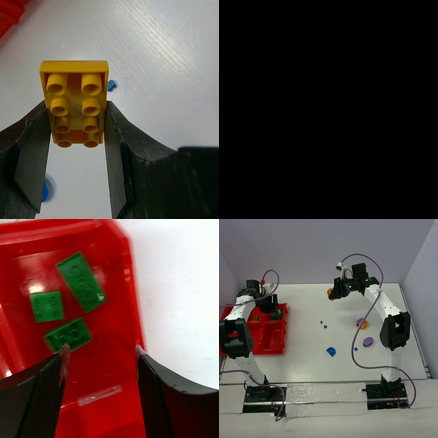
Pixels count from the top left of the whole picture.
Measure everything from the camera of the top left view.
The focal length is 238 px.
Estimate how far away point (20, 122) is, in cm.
10.6
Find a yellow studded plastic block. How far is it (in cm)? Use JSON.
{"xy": [73, 87], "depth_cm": 11.8}
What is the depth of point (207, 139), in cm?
29.4
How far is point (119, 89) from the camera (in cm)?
35.3
